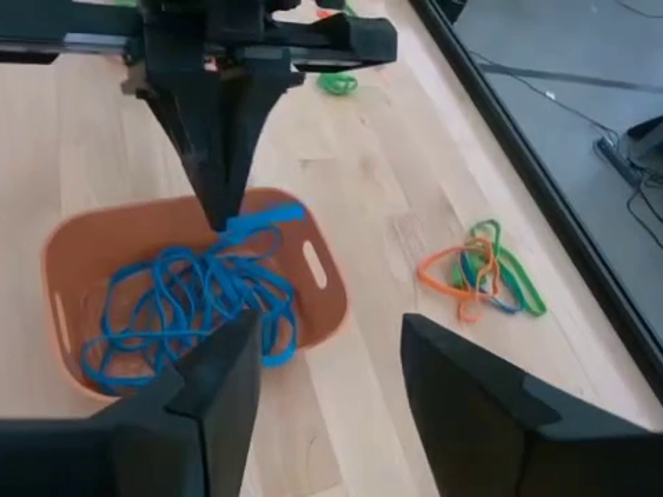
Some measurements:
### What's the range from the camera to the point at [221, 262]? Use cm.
Approximately 29.4 centimeters.

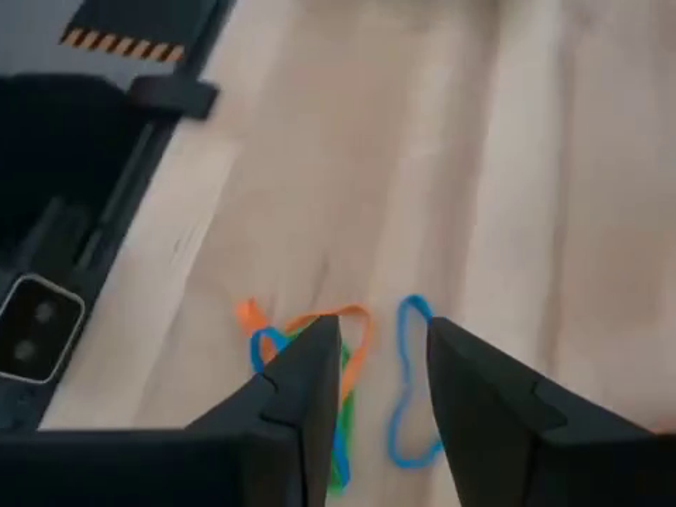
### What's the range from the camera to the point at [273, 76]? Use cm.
Approximately 29.1 centimeters.

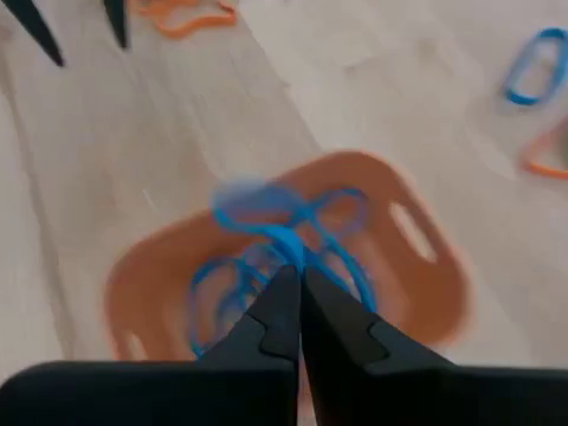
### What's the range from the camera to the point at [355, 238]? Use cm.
Approximately 23.5 centimeters.

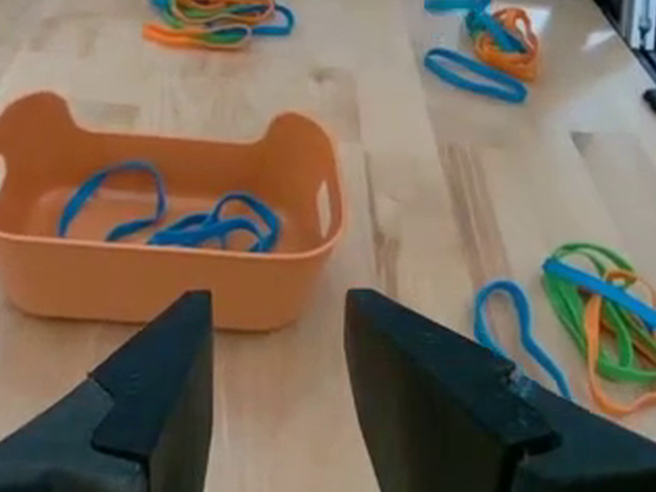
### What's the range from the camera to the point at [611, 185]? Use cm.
Approximately 43.5 centimeters.

